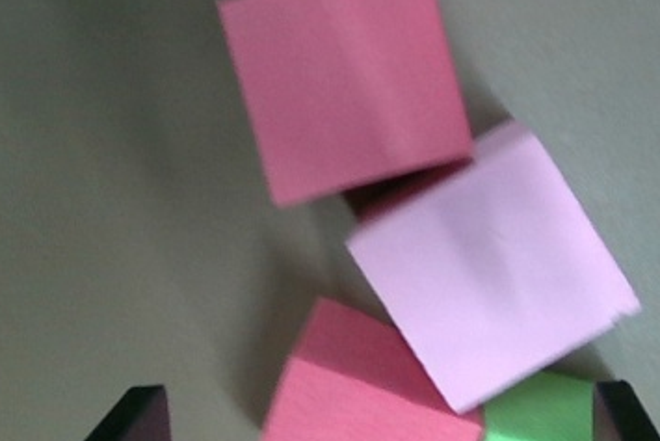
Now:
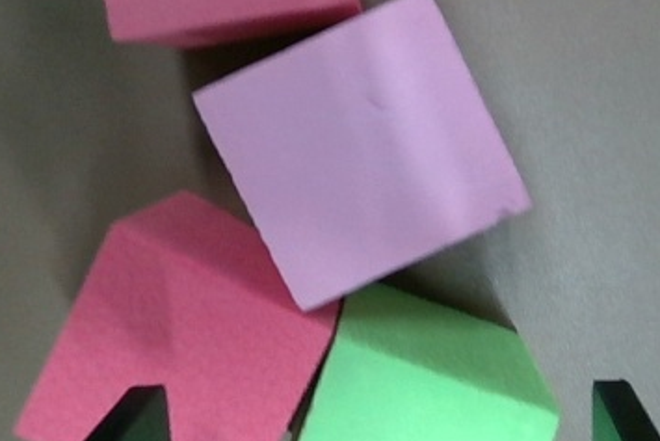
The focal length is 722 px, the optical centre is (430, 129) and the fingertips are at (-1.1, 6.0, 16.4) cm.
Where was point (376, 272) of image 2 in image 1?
[514, 374]
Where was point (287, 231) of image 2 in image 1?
[436, 349]
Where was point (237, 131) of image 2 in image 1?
[387, 271]
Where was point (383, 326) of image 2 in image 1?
[519, 410]
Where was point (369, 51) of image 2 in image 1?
[489, 192]
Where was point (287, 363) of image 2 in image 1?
out of view
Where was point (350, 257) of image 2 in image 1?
[490, 364]
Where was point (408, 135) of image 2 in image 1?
[529, 259]
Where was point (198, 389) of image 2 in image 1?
out of view
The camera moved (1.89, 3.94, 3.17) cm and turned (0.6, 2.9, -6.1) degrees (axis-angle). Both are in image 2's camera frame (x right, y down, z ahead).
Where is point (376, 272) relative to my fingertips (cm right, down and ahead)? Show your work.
Match in image 1: (514, 374)
Lens distortion: small
Corrected for the turn = (514, 374) rotated by (-0.6, -2.9, 6.1) degrees = (451, 387)
Disparity in y = 387 - 272 = 115 px
Pixels from centre = 387 - 129 = 258 px
Depth = (focal length × move down - pixels from centre × move ahead) / disparity = (722 × 3.94 - 258 × 3.17) / 115 = (2844.68 - 817.86) / 115 = 2026.82 / 115 = 17.6 cm
Right of the camera = (x - centre x) × depth / focal length = (376 - 430) × 17.6 / 722 = -1.3 cm
Down from the camera = (y - centre y) × depth / focal length = (272 - 129) × 17.6 / 722 = 3.5 cm
From the fingertips = (right, down, depth) - fingertips = (-1.3, 3.5, 17.6) - (-1.1, 6.0, 16.4) = (-0.2, -2.5, 1.2) cm
Would closing now pinch that exact spot? no
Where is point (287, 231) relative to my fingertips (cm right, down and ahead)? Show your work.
Match in image 1: (436, 349)
Lens distortion: small
Corrected for the turn = (436, 349) rotated by (-0.6, -2.9, 6.1) degrees = (376, 355)
Disparity in y = 355 - 231 = 124 px
Pixels from centre = 355 - 129 = 226 px
Depth = (focal length × move down - pixels from centre × move ahead) / disparity = (722 × 3.94 - 226 × 3.17) / 124 = (2844.68 - 716.42) / 124 = 2128.26 / 124 = 17.2 cm
Right of the camera = (x - centre x) × depth / focal length = (287 - 430) × 17.2 / 722 = -3.4 cm
Down from the camera = (y - centre y) × depth / focal length = (231 - 129) × 17.2 / 722 = 2.4 cm
From the fingertips = (right, down, depth) - fingertips = (-3.4, 2.4, 17.2) - (-1.1, 6.0, 16.4) = (-2.3, -3.6, 0.8) cm
Would closing now pinch that exact spot? no
